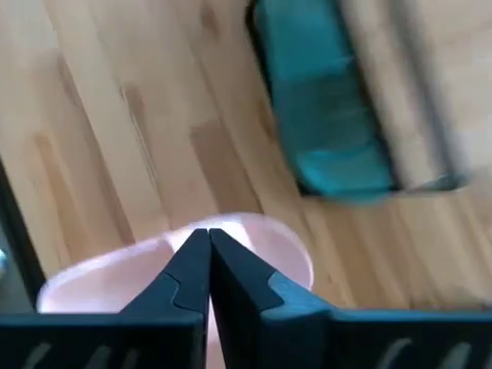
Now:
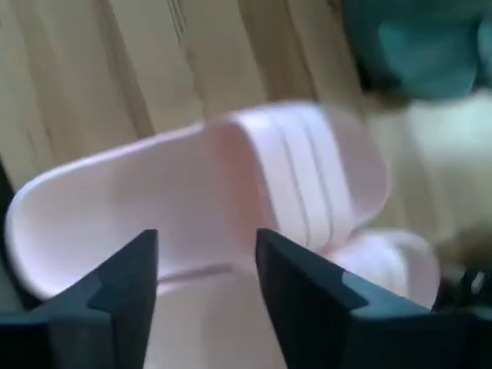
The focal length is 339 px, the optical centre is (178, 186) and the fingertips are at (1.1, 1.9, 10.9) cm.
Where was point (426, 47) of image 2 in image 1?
[341, 167]
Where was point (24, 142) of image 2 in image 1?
[54, 251]
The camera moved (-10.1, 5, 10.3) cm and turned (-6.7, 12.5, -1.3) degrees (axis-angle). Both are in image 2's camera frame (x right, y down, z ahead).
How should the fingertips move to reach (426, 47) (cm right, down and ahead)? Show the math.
Match in image 1: (341, 167)
Lens distortion: small
With the camera's turn undone = (341, 167) rotated by (6.7, -12.5, 1.3) degrees = (260, 132)
Shift in x = 260 - 426 = -166 px
Pixels from centre = 260 - 178 = 82 px
Depth = (focal length * move right - pixels from centre * move ahead) / shift = (339 * (-10.1) - 82 * 10.3) / (-166) = (-3423.9 - 844.6) / (-166) = -4268.5 / (-166) = 25.7 cm
Right of the camera ~ 19.0 cm
Down from the camera ~ -10.7 cm
Offset = (right, down, depth) - fingertips = (19.0, -10.7, 25.7) - (1.1, 1.9, 10.9) = (17.9, -12.6, 14.8) cm
Is that point where the fingertips would close? no
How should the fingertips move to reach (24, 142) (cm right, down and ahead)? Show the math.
Match in image 1: (54, 251)
Lens distortion: small
With the camera's turn undone = (54, 251) rotated by (6.7, -12.5, 1.3) degrees = (-37, 212)
Shift in y = 212 - 142 = 70 px
Pixels from centre = 212 - 186 = 26 px
Depth = (focal length * move down - pixels from centre * move ahead) / shift = (339 * 5 - 26 * 10.3) / 70 = (1695 - 267.8) / 70 = 1427.2 / 70 = 20.4 cm
Right of the camera = (x - centre x) * depth / focal length = (24 - 178) * 20.4 / 339 = -9.3 cm
Down from the camera = (y - centre y) * depth / focal length = (142 - 186) * 20.4 / 339 = -2.6 cm
Offset = (right, down, depth) - fingertips = (-9.3, -2.6, 20.4) - (1.1, 1.9, 10.9) = (-10.4, -4.5, 9.5) cm
Is that point where the fingertips would close? no
